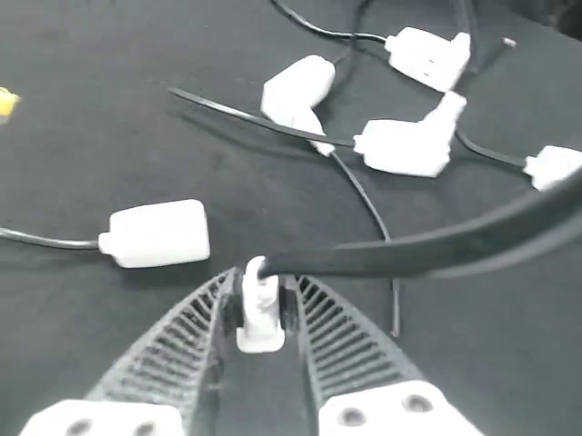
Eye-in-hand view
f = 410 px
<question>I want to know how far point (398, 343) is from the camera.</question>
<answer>217 millimeters, roughly.</answer>
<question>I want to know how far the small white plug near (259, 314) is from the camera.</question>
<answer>123 millimeters, roughly.</answer>
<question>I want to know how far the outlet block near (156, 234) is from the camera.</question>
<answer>212 millimeters, roughly.</answer>
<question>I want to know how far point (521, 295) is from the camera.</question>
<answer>237 millimeters, roughly.</answer>
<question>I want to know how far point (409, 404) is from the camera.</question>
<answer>78 millimeters, roughly.</answer>
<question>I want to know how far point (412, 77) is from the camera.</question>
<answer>315 millimeters, roughly.</answer>
